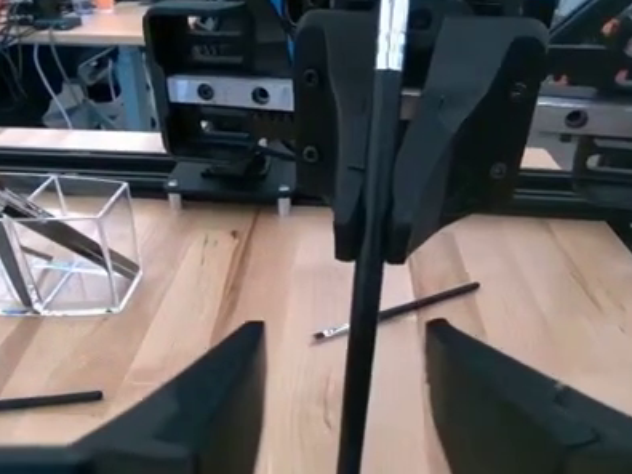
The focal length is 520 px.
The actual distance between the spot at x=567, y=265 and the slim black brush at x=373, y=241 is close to 15.4in.
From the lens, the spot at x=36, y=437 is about 10.8in away.
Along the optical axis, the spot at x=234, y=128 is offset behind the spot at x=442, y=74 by 2.1in.
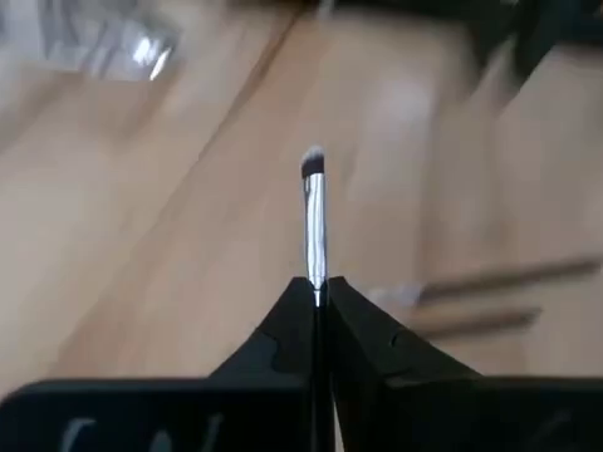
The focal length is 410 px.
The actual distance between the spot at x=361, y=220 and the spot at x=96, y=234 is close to 5.5in.
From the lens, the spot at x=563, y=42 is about 15.8in away.
